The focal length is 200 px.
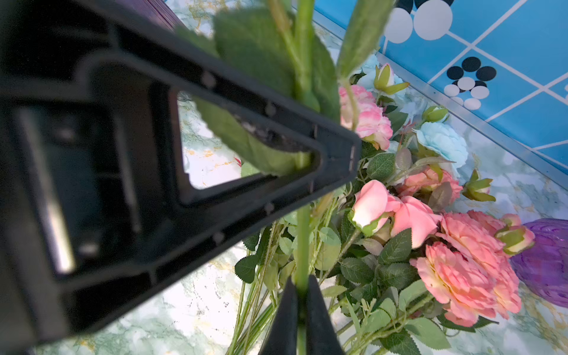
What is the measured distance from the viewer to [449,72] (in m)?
0.351

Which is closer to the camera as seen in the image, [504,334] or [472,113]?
[504,334]

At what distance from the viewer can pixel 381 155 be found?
0.868ft

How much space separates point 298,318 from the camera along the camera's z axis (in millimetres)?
69

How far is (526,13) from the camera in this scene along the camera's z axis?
242 millimetres

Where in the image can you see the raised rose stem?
(302, 246)

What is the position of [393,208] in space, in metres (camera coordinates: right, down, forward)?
(0.117, 0.038, 0.237)

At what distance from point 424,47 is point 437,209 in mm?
271

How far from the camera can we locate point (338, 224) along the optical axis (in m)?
0.266

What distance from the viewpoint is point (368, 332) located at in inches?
9.04

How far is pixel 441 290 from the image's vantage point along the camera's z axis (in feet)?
0.658

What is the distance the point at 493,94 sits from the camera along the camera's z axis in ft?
1.087

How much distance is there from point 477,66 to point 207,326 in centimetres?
56.3

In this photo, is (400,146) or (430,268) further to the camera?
(400,146)

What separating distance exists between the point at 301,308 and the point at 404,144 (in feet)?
0.802

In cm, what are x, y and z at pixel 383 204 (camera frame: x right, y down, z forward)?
(10.2, 3.3, 22.9)

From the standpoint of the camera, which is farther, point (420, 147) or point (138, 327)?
point (138, 327)

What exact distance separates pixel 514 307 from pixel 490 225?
3.51 inches
